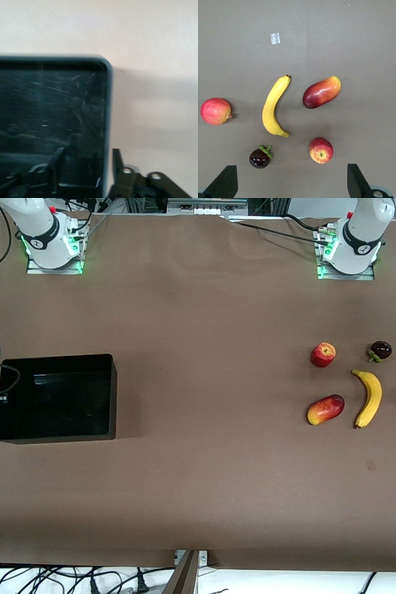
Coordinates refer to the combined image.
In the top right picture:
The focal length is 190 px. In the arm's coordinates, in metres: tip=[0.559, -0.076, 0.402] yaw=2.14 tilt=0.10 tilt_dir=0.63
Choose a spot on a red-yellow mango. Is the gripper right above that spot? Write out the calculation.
Red-yellow mango: at (322, 91)
Going straight down, the gripper lands at: (301, 93)
Gap right in the image ≈ 0.059 m
Gap up in the image ≈ 0.014 m
Image right, in the arm's axes = (cos(yaw), sin(yaw)) = (cos(2.14), sin(2.14)) = (-0.539, 0.842)
Image up, in the arm's axes = (-sin(yaw), cos(yaw)) = (-0.842, -0.539)
Move = gap right * image right + gap up * image up = 0.059 * (-0.539, 0.842) + 0.014 * (-0.842, -0.539) = (-0.044, 0.042) m
Target = tip + move = (0.559, -0.076) + (-0.044, 0.042) = (0.515, -0.034) m
Distance to move = sqrt((-0.044)^2 + 0.042^2) = 0.061 m
Lined up (within 0.02 m)? 0.061 >= 0.02, so no
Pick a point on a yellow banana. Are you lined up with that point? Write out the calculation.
Yellow banana: at (273, 106)
Going straight down, the gripper lands at: (301, 93)
Gap right in the image ≈ -0.082 m
Gap up in the image ≈ -0.031 m
Image right, in the arm's axes = (cos(yaw), sin(yaw)) = (cos(2.14), sin(2.14)) = (-0.539, 0.842)
Image up, in the arm's axes = (-sin(yaw), cos(yaw)) = (-0.842, -0.539)
Move = gap right * image right + gap up * image up = -0.082 * (-0.539, 0.842) + (-0.031) * (-0.842, -0.539) = (0.070, -0.052) m
Target = tip + move = (0.559, -0.076) + (0.070, -0.052) = (0.629, -0.128) m
Distance to move = sqrt(0.070^2 + (-0.052)^2) = 0.087 m
Lined up (within 0.02 m)? 0.087 >= 0.02, so no
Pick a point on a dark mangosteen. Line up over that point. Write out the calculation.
Dark mangosteen: at (260, 158)
Going straight down, the gripper lands at: (301, 93)
Gap right in the image ≈ -0.121 m
Gap up in the image ≈ -0.180 m
Image right, in the arm's axes = (cos(yaw), sin(yaw)) = (cos(2.14), sin(2.14)) = (-0.539, 0.842)
Image up, in the arm's axes = (-sin(yaw), cos(yaw)) = (-0.842, -0.539)
Move = gap right * image right + gap up * image up = -0.121 * (-0.539, 0.842) + (-0.180) * (-0.842, -0.539) = (0.217, -0.005) m
Target = tip + move = (0.559, -0.076) + (0.217, -0.005) = (0.776, -0.081) m
Distance to move = sqrt(0.217^2 + (-0.005)^2) = 0.217 m
Lined up before the move (within 0.02 m)? 0.217 >= 0.02, so no
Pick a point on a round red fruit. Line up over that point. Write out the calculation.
Round red fruit: at (216, 111)
Going straight down, the gripper lands at: (301, 93)
Gap right in the image ≈ -0.231 m
Gap up in the image ≈ -0.033 m
Image right, in the arm's axes = (cos(yaw), sin(yaw)) = (cos(2.14), sin(2.14)) = (-0.539, 0.842)
Image up, in the arm's axes = (-sin(yaw), cos(yaw)) = (-0.842, -0.539)
Move = gap right * image right + gap up * image up = -0.231 * (-0.539, 0.842) + (-0.033) * (-0.842, -0.539) = (0.152, -0.177) m
Target = tip + move = (0.559, -0.076) + (0.152, -0.177) = (0.711, -0.253) m
Distance to move = sqrt(0.152^2 + (-0.177)^2) = 0.233 m
Lined up before the move (within 0.02 m)? 0.233 >= 0.02, so no
